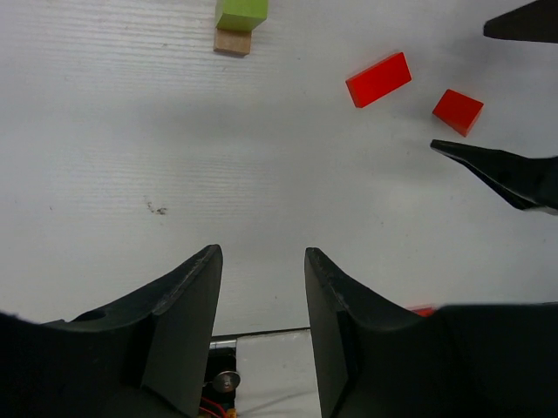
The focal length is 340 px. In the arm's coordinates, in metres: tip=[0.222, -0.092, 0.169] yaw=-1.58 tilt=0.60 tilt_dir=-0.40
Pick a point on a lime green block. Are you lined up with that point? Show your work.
Lime green block: pixel (235, 15)
Where the gripper would land, going straight down: (222, 176)
Gap right in the picture: about 0.003 m
Gap up in the picture: about 0.109 m
Picture right, in the arm's axes = (cos(yaw), sin(yaw)) = (cos(-1.58), sin(-1.58)) = (-0.009, -1.000)
Picture up, in the arm's axes = (-sin(yaw), cos(yaw)) = (1.000, -0.009)
Move = gap right * picture right + gap up * picture up = 0.003 * (-0.009, -1.000) + 0.109 * (1.000, -0.009) = (0.109, -0.004) m
New position = tip + move = (0.222, -0.092) + (0.109, -0.004) = (0.331, -0.096) m
Length of the move = sqrt(0.109^2 + (-0.004)^2) = 0.109 m
Lined up (within 0.02 m)? 0.109 >= 0.02, so no
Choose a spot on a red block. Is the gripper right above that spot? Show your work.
Red block: pixel (456, 109)
Where the gripper would land, going straight down: (222, 176)
Gap right in the picture: about 0.210 m
Gap up in the picture: about 0.057 m
Picture right, in the arm's axes = (cos(yaw), sin(yaw)) = (cos(-1.58), sin(-1.58)) = (-0.009, -1.000)
Picture up, in the arm's axes = (-sin(yaw), cos(yaw)) = (1.000, -0.009)
Move = gap right * picture right + gap up * picture up = 0.210 * (-0.009, -1.000) + 0.057 * (1.000, -0.009) = (0.055, -0.211) m
New position = tip + move = (0.222, -0.092) + (0.055, -0.211) = (0.277, -0.303) m
Length of the move = sqrt(0.055^2 + (-0.211)^2) = 0.218 m
Lined up (within 0.02 m)? 0.218 >= 0.02, so no
